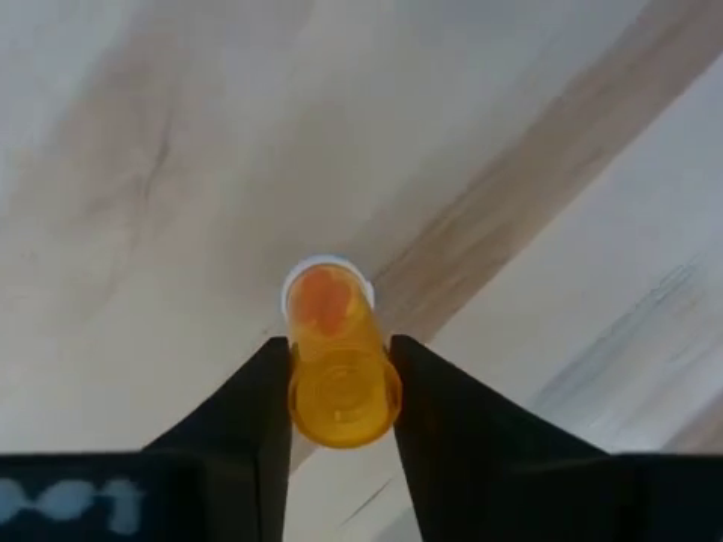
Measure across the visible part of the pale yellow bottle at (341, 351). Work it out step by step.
Physical size ≈ 1.8 cm
Edges: (293, 355), (385, 348)
Apparent size = √((385 - 293)² + (355 - 348)²) = 92 px
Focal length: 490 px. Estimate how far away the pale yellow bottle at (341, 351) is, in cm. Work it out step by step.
Distance = focal length × physical size / apparent size = 490 × 1.8 / 92 = 9.6 cm
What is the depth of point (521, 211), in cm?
15.6
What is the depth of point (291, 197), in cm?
15.2
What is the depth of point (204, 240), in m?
0.155
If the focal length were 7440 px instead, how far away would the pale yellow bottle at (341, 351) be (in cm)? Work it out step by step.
Distance = focal length × physical size / apparent size = 7440 × 1.8 / 92 = 145.6 cm
